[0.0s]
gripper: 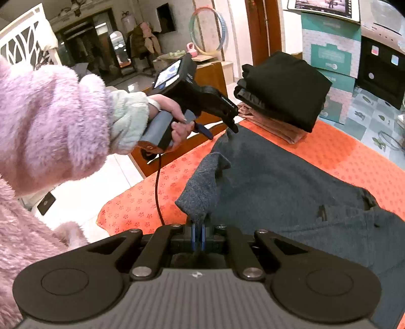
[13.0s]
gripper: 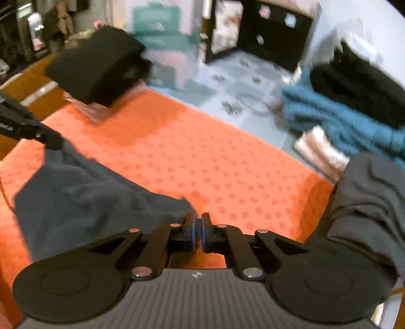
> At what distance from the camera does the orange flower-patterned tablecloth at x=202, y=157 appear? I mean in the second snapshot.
0.32 meters
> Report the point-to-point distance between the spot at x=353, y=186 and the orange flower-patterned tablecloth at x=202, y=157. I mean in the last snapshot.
0.24 meters
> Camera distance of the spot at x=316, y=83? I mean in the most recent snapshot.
0.28 meters
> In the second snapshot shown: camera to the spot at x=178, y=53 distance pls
0.36 meters
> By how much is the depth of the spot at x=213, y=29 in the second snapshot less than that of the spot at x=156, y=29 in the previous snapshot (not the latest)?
2.71 meters
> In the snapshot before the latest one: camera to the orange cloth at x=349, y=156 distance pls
0.34 meters
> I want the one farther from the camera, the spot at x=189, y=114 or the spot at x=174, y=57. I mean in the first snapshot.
the spot at x=174, y=57
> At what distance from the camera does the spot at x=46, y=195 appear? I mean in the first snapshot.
1.68 meters
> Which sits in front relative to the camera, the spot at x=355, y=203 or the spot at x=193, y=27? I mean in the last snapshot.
the spot at x=355, y=203
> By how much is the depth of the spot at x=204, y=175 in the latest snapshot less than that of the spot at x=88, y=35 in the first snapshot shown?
2.93 meters
